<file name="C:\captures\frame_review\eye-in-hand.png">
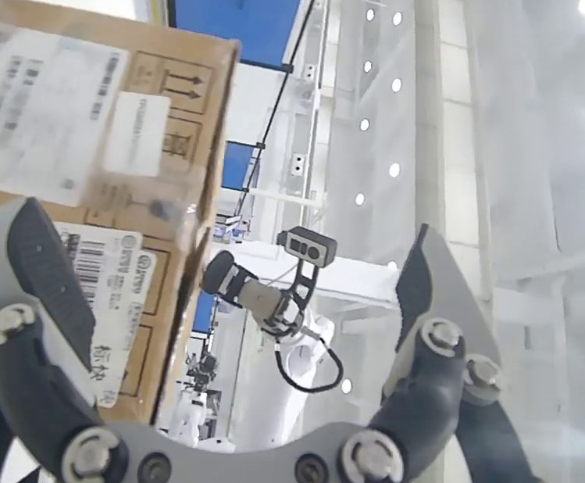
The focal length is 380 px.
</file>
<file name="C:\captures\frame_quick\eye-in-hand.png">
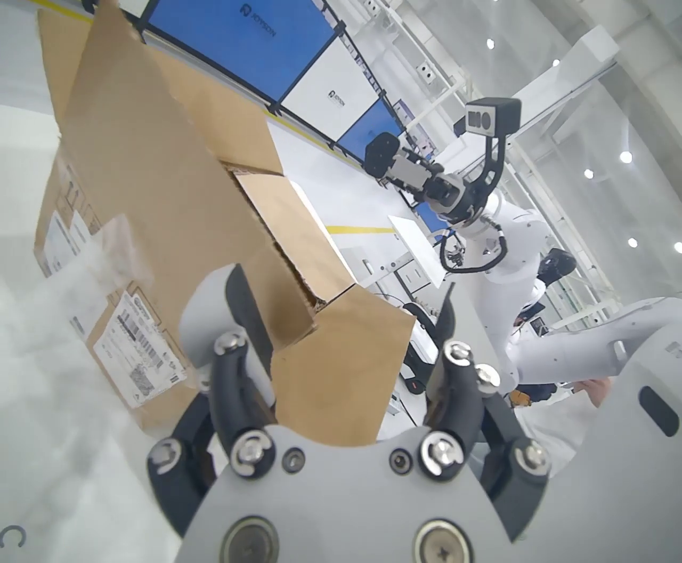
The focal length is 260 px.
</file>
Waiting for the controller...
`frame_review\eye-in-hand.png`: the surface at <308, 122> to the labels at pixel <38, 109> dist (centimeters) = 687
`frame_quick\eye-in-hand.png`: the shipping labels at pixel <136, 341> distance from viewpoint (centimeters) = 20
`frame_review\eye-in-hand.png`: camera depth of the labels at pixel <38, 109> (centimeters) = 17
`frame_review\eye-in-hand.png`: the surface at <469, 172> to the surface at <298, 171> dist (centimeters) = 264
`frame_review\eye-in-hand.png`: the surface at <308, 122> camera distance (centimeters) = 670
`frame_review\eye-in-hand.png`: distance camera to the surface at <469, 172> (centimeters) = 566
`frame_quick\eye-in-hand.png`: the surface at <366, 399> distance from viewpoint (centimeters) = 23
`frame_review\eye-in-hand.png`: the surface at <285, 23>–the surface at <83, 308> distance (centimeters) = 303
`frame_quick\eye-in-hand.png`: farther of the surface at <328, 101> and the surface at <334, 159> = surface at <334, 159>
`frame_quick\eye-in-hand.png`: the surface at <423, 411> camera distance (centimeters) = 201
